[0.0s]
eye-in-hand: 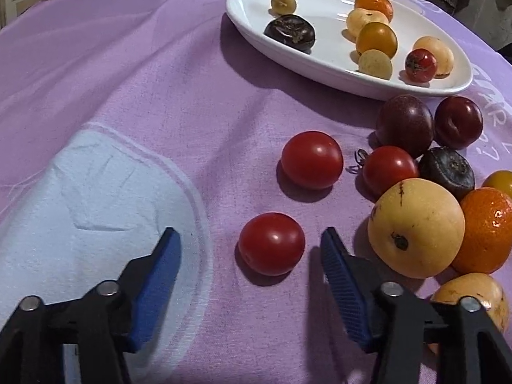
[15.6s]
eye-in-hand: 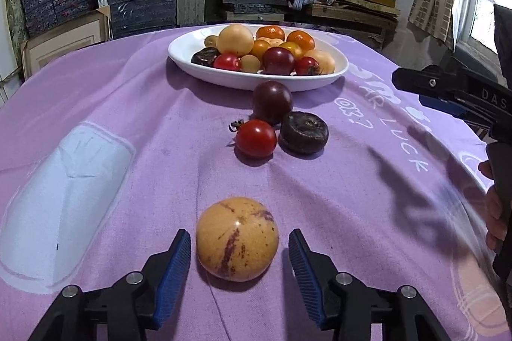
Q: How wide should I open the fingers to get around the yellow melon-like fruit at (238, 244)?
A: About 4.1 centimetres
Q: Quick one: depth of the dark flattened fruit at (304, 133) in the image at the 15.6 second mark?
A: About 17.3 centimetres
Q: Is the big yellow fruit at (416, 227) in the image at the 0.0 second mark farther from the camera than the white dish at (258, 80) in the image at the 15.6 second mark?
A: Nope
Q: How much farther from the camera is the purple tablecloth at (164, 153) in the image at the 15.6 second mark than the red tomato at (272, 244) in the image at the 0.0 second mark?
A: 7.2 centimetres
